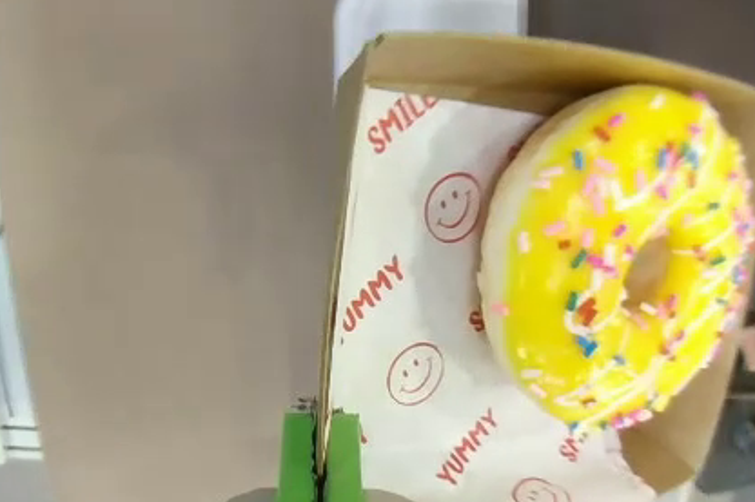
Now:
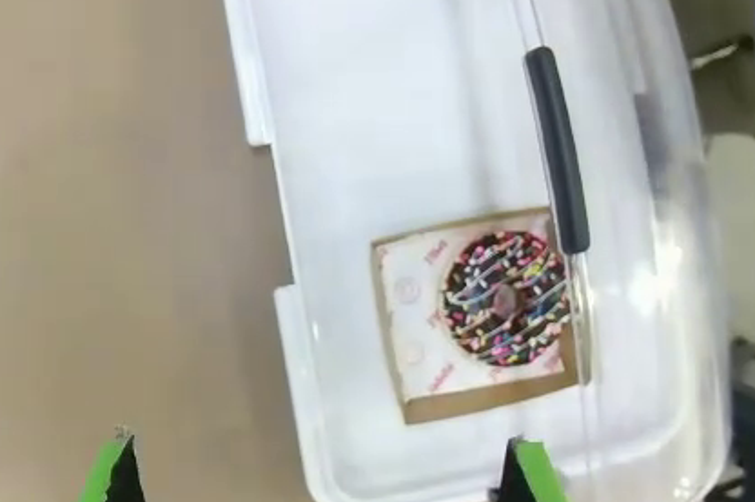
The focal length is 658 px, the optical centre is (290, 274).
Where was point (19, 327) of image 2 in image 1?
[85, 333]
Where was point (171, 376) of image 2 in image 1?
[224, 392]
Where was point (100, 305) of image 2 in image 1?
[166, 326]
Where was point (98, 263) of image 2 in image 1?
[168, 291]
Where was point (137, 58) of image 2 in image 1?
[227, 97]
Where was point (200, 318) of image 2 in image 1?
[258, 350]
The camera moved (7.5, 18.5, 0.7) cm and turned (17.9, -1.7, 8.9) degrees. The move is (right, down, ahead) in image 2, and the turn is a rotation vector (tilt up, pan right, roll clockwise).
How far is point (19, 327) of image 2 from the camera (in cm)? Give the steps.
In image 1: (85, 333)
Lens distortion: too large to triangulate
Estimated depth ≈ 46.4 cm
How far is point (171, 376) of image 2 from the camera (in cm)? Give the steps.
In image 1: (224, 392)
Lens distortion: small
Without the rotation = (224, 392) rotated by (-17.9, 1.7, -8.9) degrees = (276, 632)
Shift in y = 632 − 376 = 256 px
Pixels from centre = 632 − 274 = 358 px
Depth = (focal length × move down − pixels from centre × move ahead) / shift = (658 × 18.5 − 358 × 0.7) / 256 = (12173 − 250.6) / 256 = 11922.4 / 256 = 46.6 cm
